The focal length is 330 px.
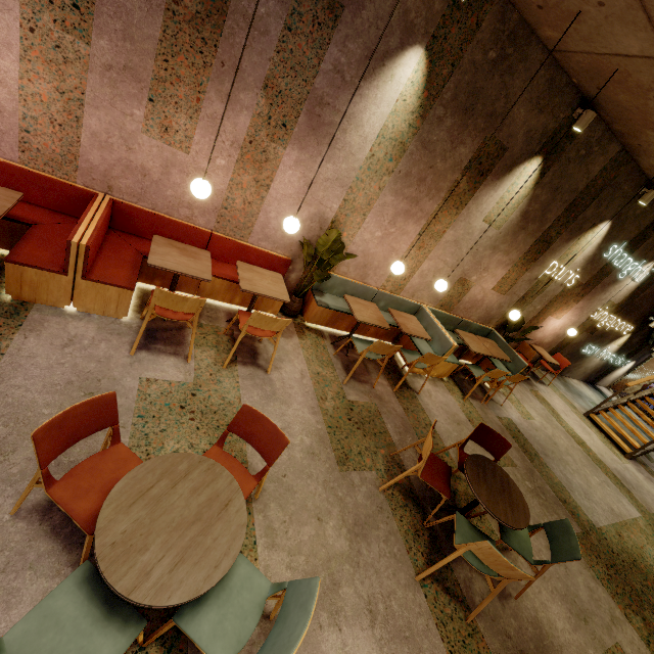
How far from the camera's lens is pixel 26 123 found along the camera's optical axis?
3240mm

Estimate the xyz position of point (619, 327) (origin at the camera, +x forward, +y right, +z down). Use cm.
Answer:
(955, 855, 1)

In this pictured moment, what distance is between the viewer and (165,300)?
3088 millimetres

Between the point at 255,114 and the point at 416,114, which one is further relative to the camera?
the point at 416,114

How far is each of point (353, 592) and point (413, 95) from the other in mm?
5256

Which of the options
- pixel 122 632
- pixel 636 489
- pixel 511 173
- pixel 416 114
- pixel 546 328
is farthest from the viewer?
pixel 546 328

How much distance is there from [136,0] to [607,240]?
8.60 metres

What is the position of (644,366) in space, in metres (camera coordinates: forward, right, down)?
(12.12, 11.77, 1.46)

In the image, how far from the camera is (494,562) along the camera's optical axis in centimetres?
266

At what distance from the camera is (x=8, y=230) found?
11.0 ft

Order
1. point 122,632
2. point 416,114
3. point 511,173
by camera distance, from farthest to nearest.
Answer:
point 511,173 > point 416,114 > point 122,632

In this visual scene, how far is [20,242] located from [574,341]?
1188 cm

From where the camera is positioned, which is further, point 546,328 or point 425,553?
point 546,328

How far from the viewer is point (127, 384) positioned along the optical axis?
304 centimetres

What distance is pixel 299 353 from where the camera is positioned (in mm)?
4703

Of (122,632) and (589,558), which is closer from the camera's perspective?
(122,632)

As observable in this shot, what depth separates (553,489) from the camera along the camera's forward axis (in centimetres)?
526

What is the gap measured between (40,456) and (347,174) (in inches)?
168

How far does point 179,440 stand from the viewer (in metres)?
2.89

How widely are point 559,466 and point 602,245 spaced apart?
4639 millimetres

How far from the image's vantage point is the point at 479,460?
3.53 metres

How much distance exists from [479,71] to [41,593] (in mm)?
6250

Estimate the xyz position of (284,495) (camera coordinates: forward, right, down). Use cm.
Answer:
(298, -39, 153)
